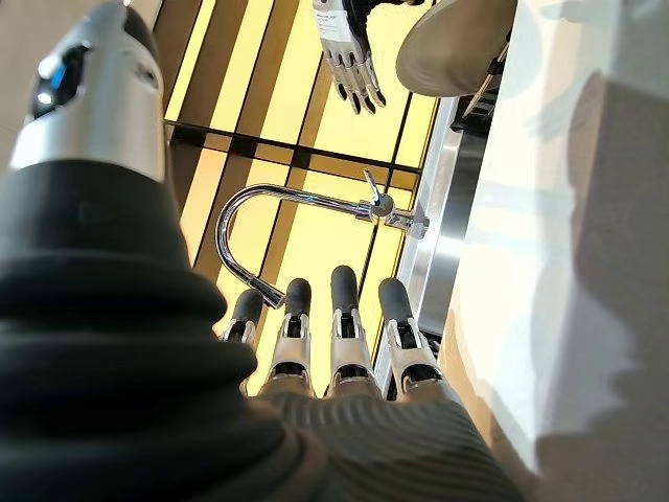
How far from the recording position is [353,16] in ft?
1.213
